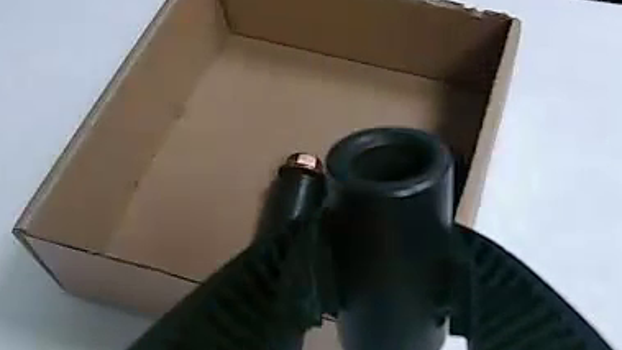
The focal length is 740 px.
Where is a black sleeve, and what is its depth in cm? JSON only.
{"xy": [389, 219], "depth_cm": 11.8}
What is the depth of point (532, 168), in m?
0.333
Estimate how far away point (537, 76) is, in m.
0.366
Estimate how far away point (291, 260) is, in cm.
11.8
